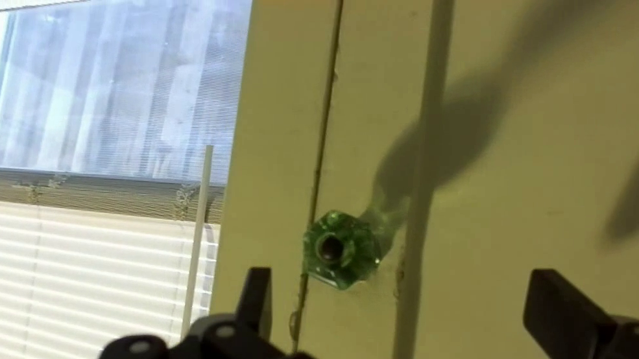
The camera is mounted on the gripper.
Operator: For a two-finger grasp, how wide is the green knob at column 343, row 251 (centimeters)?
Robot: About 2.9 centimeters across.
